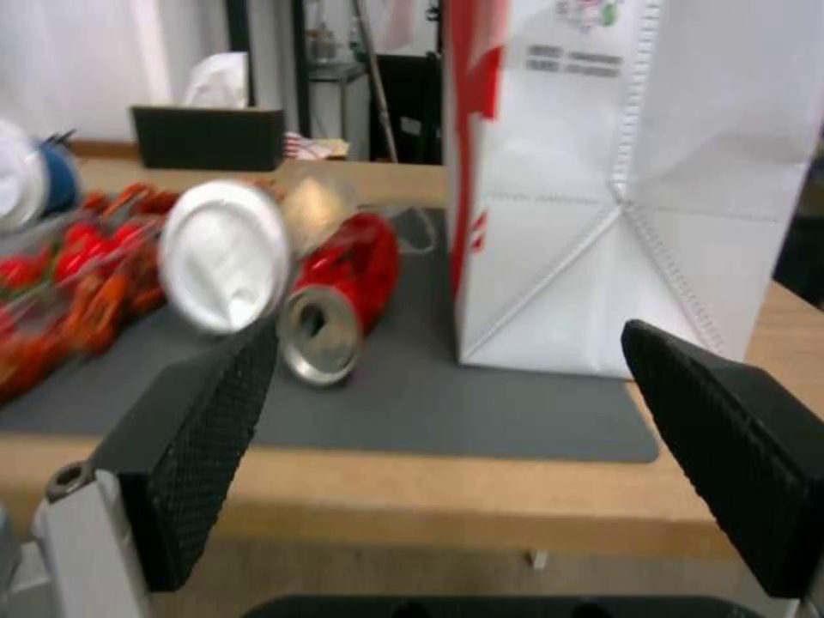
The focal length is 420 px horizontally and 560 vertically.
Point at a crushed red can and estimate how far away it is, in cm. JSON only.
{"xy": [348, 280], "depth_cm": 28.1}
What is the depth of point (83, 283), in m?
0.317
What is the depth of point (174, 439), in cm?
7.6
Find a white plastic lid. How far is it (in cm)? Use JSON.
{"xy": [224, 239], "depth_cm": 30.0}
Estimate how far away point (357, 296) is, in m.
0.283
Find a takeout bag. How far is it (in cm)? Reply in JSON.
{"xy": [627, 148], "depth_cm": 25.7}
